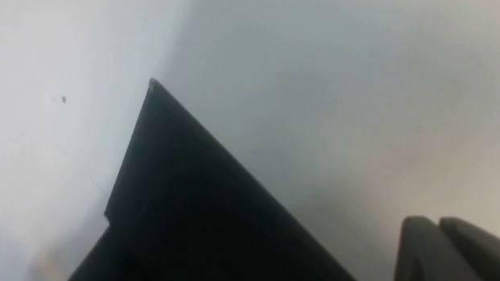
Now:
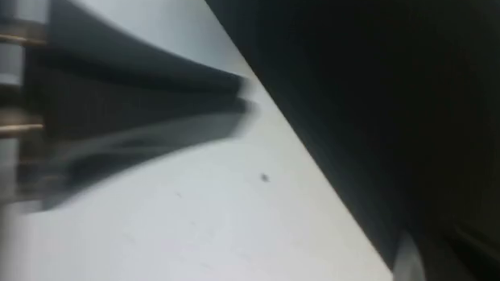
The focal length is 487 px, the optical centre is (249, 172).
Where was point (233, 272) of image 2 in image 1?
out of view
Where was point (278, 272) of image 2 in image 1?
out of view
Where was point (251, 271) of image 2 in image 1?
out of view
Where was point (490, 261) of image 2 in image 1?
on the gripper
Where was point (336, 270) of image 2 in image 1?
out of view
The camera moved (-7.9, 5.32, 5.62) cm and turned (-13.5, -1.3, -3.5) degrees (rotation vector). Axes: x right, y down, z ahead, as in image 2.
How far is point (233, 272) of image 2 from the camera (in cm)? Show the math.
Same point in image 1: out of view, so can't triangulate
Estimated depth: about 23.2 cm
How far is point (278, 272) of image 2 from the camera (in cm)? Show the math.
Same point in image 1: out of view, so can't triangulate
Estimated depth: about 21.8 cm
